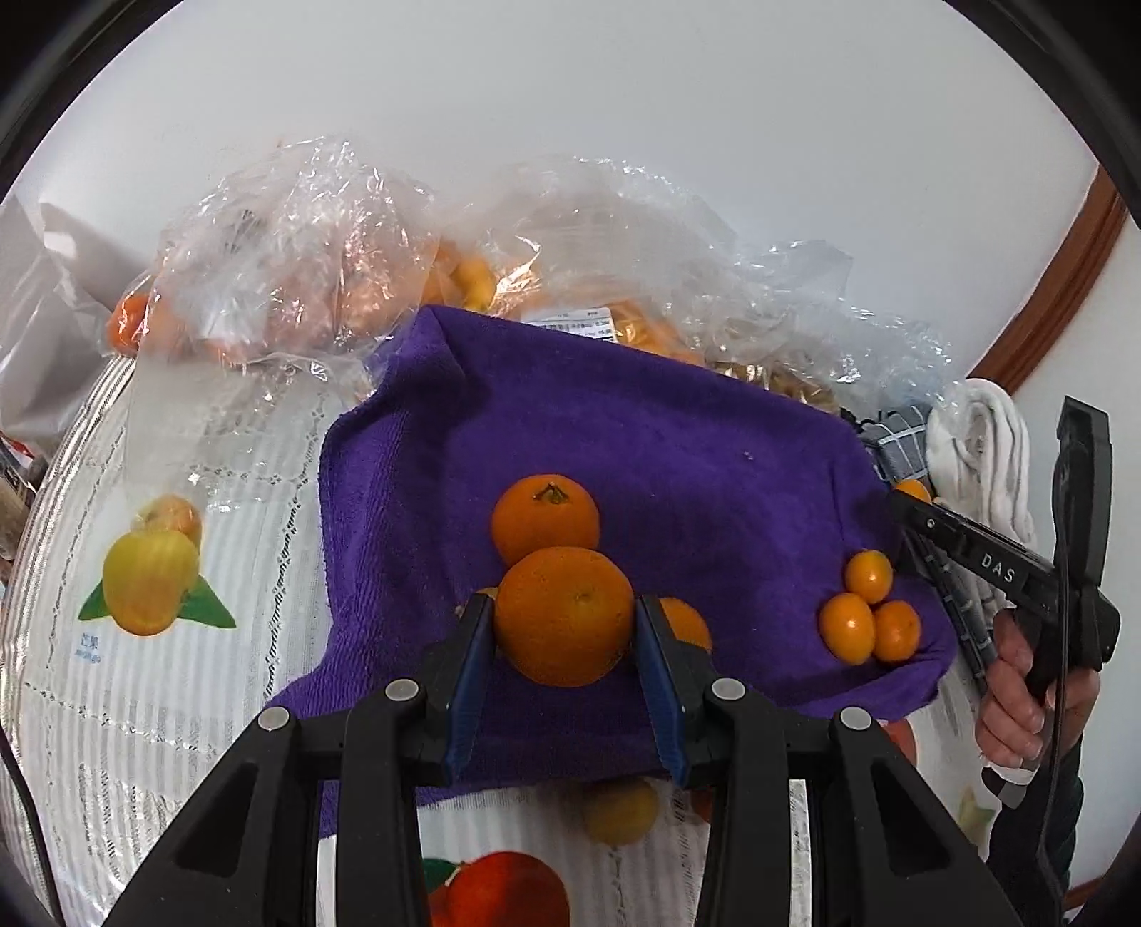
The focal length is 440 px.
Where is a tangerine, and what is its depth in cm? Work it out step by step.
Location: (546, 518)
Edge pixels: (490, 528), (596, 505)
Size in pixels = √((596 − 490)² + (528 − 505)²) = 108 px
True size ≈ 4.1 cm
Distance from the camera = focal length × true size / size in pixels = 440 × 4.1 / 108 = 16.7 cm
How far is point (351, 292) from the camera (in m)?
0.189
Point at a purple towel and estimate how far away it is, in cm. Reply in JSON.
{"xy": [642, 443], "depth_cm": 24.7}
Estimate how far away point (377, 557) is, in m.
0.128
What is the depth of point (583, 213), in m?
0.229
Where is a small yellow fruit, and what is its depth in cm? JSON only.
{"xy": [621, 810], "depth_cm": 11.6}
